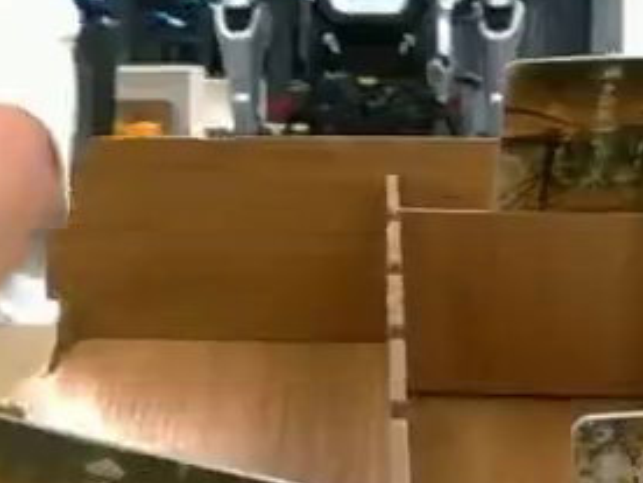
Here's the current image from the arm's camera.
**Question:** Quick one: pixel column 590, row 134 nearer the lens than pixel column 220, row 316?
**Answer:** yes

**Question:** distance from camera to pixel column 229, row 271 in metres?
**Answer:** 0.32

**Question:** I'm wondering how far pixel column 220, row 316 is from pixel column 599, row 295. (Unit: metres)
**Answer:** 0.12

